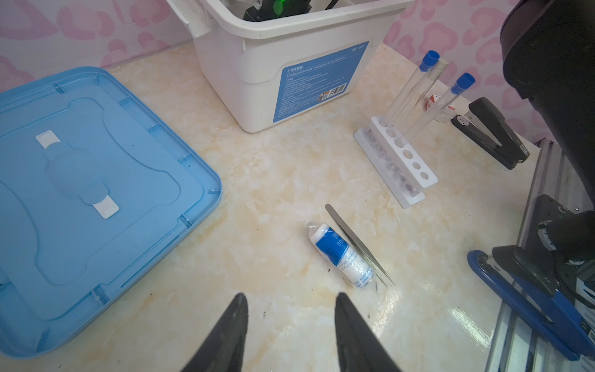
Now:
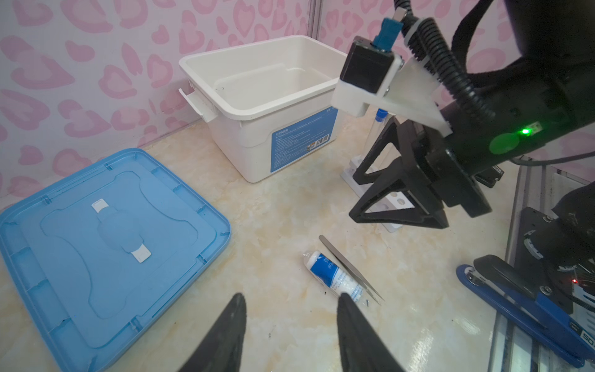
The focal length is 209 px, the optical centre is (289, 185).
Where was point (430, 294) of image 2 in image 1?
[440, 278]
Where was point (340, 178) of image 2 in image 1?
[353, 140]
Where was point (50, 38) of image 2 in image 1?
out of view
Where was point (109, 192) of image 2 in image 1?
[61, 123]
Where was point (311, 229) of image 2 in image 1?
[317, 196]
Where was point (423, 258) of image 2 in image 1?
[436, 239]
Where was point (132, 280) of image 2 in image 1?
[94, 240]
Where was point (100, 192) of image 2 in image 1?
[47, 121]
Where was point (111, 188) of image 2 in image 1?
[63, 117]
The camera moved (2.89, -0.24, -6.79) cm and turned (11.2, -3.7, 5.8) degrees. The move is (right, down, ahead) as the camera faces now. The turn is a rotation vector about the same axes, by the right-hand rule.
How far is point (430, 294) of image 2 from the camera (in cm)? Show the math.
Match in image 1: (440, 278)
Lens distortion: small, but non-square pixels can throw off triangulation
Depth ≈ 32.5 cm
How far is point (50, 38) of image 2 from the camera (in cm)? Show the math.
Match in image 1: out of view, so can't triangulate
Depth ≈ 33.8 cm
